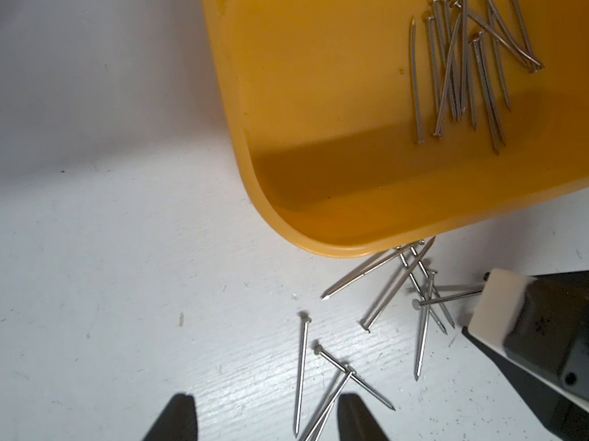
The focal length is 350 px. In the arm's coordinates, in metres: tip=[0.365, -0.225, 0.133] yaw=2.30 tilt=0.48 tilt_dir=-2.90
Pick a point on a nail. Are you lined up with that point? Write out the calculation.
Nail: pixel (319, 350)
Spot straight below the gripper: (225, 290)
Gap right in the picture ≈ 0.059 m
Gap up in the picture ≈ -0.039 m
Picture right, in the arm's axes = (cos(yaw), sin(yaw)) = (cos(2.30), sin(2.30)) = (-0.666, 0.746)
Picture up, in the arm's axes = (-sin(yaw), cos(yaw)) = (-0.746, -0.666)
Move = gap right · picture right + gap up · picture up = 0.059 · (-0.666, 0.746) + (-0.039) · (-0.746, -0.666) = (-0.010, 0.070) m
New position = tip + move = (0.365, -0.225) + (-0.010, 0.070) = (0.355, -0.155) m
Distance to move = √((-0.010)² + 0.070²) = 0.071 m
Lined up (within 0.02 m)? 0.071 ≥ 0.02, so no
